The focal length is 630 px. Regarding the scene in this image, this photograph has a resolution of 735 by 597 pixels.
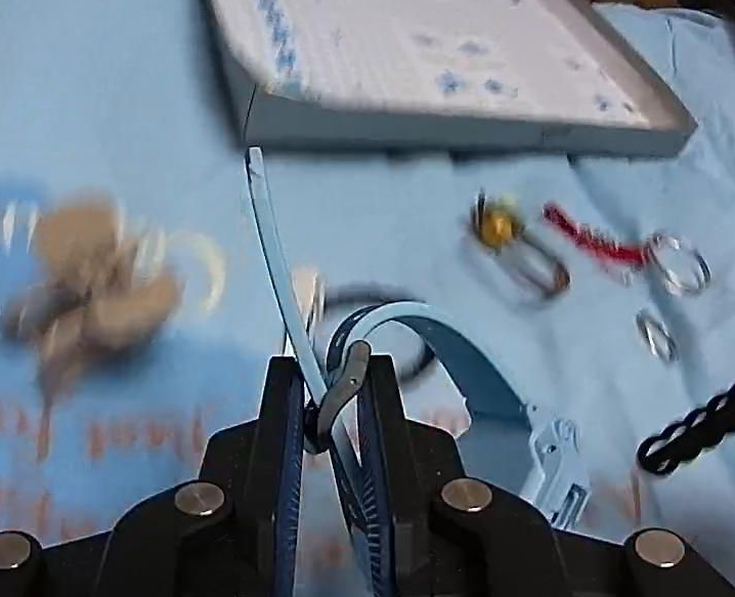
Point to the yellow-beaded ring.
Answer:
(503, 230)

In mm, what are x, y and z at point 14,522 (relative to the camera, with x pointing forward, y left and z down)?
(150, 97, 66)

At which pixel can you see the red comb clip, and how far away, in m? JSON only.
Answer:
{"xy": [595, 241], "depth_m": 0.334}

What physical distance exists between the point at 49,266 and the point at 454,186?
0.755ft

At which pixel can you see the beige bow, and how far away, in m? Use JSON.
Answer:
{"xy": [93, 297], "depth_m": 0.183}

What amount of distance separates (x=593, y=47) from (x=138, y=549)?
55.4 cm

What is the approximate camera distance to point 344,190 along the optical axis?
31.6cm

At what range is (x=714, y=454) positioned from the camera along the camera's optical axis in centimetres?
24.1

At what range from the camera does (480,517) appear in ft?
0.256

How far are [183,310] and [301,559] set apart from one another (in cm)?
10.9

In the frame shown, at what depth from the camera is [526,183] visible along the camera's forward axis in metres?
0.363

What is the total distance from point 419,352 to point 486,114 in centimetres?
14.9

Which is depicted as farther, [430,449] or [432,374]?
[432,374]

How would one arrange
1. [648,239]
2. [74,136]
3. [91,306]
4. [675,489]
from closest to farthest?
[91,306], [675,489], [74,136], [648,239]

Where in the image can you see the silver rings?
[682,266]

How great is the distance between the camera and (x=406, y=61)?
1.278ft

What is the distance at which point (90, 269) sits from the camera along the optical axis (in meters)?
0.184

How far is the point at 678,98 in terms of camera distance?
44.2 cm

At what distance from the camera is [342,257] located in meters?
0.287

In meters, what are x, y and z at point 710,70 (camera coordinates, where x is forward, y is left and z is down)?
(0.510, -0.333, -0.206)

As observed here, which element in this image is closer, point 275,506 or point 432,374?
point 275,506
